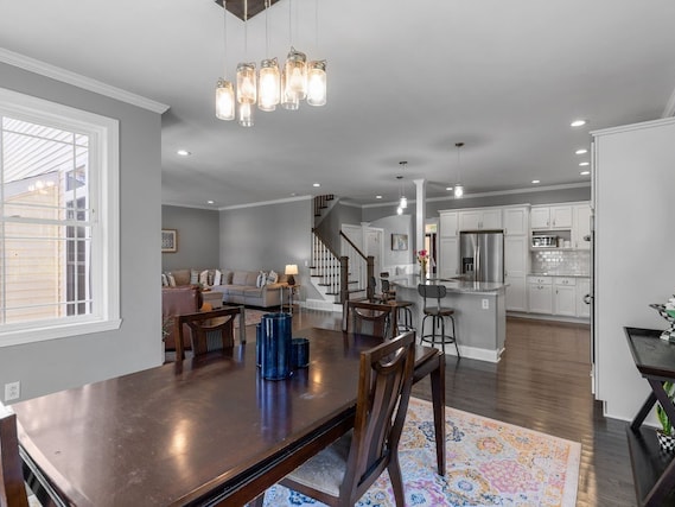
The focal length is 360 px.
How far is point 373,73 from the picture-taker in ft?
8.78

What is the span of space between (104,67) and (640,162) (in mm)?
3946

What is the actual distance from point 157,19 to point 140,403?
6.68 ft

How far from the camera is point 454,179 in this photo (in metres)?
6.36

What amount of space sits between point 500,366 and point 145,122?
4392 millimetres

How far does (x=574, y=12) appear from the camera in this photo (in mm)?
1961

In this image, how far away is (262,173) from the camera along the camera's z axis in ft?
20.1

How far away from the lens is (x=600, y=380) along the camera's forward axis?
281 centimetres

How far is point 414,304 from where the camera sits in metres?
5.05

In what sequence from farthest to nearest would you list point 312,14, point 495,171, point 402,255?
point 402,255, point 495,171, point 312,14

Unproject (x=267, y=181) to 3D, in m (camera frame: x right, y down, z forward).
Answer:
(-1.27, -1.33, 6.74)

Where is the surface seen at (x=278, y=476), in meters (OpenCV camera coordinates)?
(-0.18, 0.67, 1.11)

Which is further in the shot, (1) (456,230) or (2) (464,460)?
(1) (456,230)

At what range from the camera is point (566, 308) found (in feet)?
21.2

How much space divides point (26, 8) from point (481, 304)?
4656 mm

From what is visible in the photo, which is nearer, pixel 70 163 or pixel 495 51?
pixel 495 51

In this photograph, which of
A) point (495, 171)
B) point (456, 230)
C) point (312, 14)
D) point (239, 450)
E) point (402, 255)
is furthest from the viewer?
point (402, 255)

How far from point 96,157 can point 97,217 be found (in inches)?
19.2

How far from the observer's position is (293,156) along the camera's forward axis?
4.99 m

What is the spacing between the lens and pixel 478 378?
374 centimetres

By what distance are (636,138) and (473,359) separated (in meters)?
2.85

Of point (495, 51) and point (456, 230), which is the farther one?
point (456, 230)

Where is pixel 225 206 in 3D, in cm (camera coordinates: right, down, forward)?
(-307, -132, 1021)
